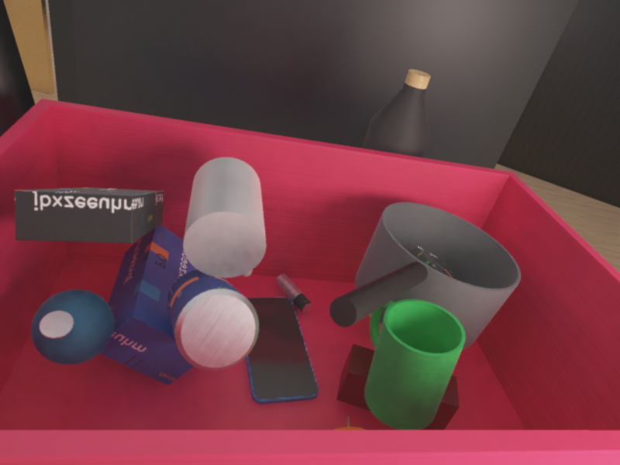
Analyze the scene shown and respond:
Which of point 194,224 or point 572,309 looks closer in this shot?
point 194,224

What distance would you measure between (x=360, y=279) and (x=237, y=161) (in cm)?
20.2

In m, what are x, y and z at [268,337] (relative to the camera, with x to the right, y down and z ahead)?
(-0.052, 0.131, 0.553)

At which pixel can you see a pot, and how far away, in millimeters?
[446,243], 603 millimeters

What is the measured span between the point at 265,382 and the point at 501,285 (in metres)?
0.301

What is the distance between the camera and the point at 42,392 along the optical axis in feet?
1.447

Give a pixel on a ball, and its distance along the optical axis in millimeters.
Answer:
(83, 332), 376 millimeters

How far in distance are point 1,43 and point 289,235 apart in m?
0.400

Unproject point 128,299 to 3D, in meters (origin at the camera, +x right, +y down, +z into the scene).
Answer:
(-0.183, 0.067, 0.445)

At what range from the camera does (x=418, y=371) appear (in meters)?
0.386

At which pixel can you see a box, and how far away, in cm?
[147, 307], 43.4 cm

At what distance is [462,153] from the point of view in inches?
38.17

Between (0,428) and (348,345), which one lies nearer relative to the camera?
(0,428)

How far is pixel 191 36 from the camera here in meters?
0.866

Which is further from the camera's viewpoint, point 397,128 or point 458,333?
point 397,128

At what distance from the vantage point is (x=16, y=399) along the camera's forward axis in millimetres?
430

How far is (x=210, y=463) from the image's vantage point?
0.216 m

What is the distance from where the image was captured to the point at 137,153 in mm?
523

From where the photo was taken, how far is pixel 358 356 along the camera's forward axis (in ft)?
1.638

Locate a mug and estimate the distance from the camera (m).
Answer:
(408, 370), 0.390 m

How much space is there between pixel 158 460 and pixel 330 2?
0.820m
